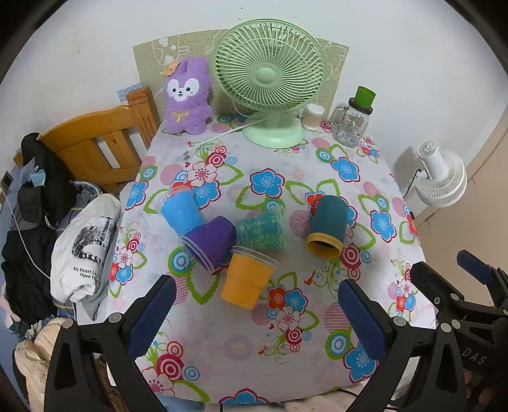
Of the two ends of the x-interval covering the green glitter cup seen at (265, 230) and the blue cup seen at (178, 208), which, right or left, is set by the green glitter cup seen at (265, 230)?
right
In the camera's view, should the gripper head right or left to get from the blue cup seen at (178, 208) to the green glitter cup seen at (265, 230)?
right
